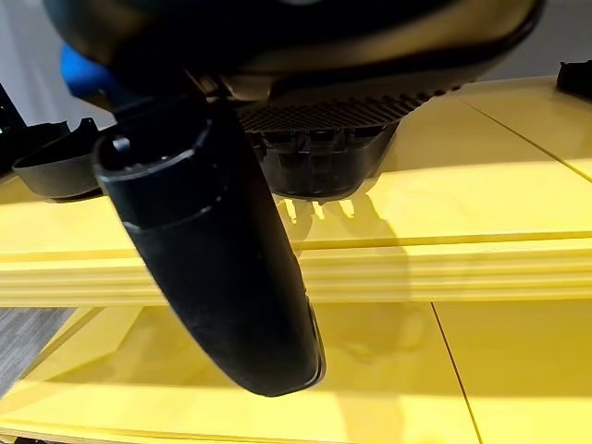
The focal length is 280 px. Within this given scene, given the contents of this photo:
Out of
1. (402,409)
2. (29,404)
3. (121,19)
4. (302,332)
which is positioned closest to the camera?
(121,19)

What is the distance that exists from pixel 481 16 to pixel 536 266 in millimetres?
158

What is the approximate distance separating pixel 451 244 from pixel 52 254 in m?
0.28

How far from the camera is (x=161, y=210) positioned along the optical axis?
0.05 m

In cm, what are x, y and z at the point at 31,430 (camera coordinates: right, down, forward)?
(-48.6, 37.3, 50.1)

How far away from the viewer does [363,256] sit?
0.544 ft

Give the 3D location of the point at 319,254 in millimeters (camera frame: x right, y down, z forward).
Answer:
(14, 16, 170)

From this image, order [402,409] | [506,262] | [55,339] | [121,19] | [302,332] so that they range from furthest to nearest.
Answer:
[55,339] > [402,409] > [506,262] > [302,332] > [121,19]

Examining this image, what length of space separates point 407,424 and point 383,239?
397mm

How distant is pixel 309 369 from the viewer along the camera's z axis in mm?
75

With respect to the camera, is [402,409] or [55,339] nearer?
[402,409]

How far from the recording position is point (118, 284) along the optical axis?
0.20m

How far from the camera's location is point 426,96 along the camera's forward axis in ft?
0.21

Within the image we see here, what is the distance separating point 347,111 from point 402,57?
21mm

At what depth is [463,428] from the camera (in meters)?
0.41

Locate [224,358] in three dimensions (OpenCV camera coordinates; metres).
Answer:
(-0.017, 0.031, 0.066)

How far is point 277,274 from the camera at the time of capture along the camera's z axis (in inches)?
2.44

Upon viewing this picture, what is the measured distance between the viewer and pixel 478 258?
0.16 meters

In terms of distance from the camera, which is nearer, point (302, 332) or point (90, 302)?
point (302, 332)

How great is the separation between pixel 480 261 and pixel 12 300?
0.34m

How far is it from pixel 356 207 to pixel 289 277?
0.473 feet

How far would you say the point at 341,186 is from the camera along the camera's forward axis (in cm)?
18.4

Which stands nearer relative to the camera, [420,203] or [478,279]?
[478,279]
